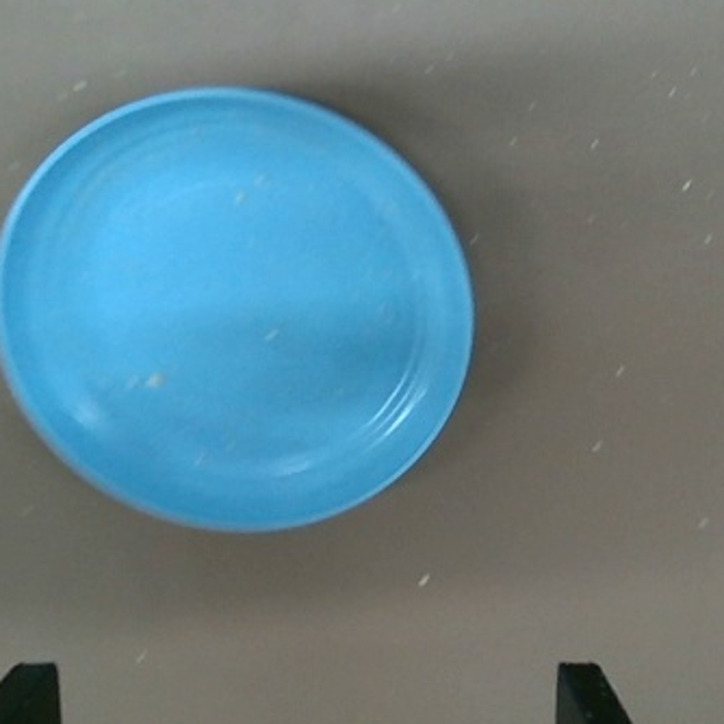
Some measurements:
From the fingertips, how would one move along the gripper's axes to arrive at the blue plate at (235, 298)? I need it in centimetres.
Left by 4.7 cm, up by 7.2 cm, forward by 20.9 cm.
